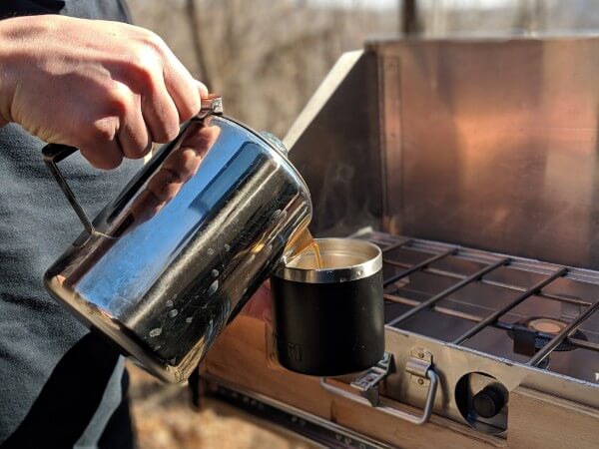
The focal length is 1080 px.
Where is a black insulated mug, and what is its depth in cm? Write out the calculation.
Pixel: (329, 309)
Endpoints: (314, 374), (346, 238)
Size in the image = √((346 - 314)² + (374 - 238)²) = 140 px
Actual size ≈ 11.1 cm
Distance = focal length · actual size / size in the image = 1080 · 11.1 / 140 = 85.6 cm
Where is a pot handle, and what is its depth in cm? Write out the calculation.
Pixel: (52, 166)
Endpoints: (50, 144), (90, 233)
Size in the image = √((90 - 50)² + (233 - 144)²) = 98 px
Actual size ≈ 7.1 cm
Distance = focal length · actual size / size in the image = 1080 · 7.1 / 98 = 78.2 cm
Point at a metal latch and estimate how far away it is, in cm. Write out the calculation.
Pixel: (384, 370)
Endpoints: (324, 389), (438, 379)
Size in the image = √((438 - 324)² + (389 - 379)²) = 114 px
Actual size ≈ 9.8 cm
Distance = focal length · actual size / size in the image = 1080 · 9.8 / 114 = 92.8 cm
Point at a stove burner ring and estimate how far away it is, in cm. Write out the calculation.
Pixel: (546, 329)
Endpoints: (514, 324), (585, 339)
Size in the image = √((585 - 514)² + (339 - 324)²) = 73 px
Actual size ≈ 6.8 cm
Distance = focal length · actual size / size in the image = 1080 · 6.8 / 73 = 100.6 cm
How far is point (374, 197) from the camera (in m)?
1.332
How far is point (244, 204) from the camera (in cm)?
79.8
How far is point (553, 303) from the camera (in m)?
1.061
